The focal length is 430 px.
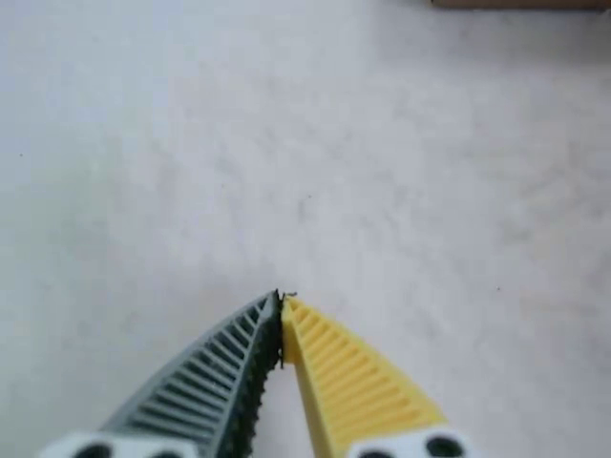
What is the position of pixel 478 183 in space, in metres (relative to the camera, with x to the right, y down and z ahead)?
(0.080, -0.021, 0.199)

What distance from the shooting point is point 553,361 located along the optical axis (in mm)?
170

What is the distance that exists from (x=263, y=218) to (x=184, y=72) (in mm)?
111

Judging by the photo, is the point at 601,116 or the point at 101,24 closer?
the point at 601,116

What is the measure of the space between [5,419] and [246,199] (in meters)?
0.161

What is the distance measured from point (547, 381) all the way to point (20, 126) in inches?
12.53

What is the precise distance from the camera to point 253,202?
0.223 meters

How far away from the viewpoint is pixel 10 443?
20.6 cm

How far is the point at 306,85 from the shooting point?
239mm

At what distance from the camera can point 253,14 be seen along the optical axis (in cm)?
26.4

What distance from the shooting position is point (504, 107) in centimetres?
21.0

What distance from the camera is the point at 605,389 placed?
164 mm

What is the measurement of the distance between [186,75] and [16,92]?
12.1 centimetres

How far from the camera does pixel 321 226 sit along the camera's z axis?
0.208 meters

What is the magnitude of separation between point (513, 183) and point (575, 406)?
9.4 centimetres

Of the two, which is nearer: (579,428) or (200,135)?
(579,428)

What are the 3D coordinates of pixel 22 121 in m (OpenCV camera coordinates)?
(-0.179, -0.068, 0.273)

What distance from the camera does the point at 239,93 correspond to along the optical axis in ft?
0.813

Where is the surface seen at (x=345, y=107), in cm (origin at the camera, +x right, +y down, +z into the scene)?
(2.1, -6.5, 22.9)

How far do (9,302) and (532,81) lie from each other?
0.293 m
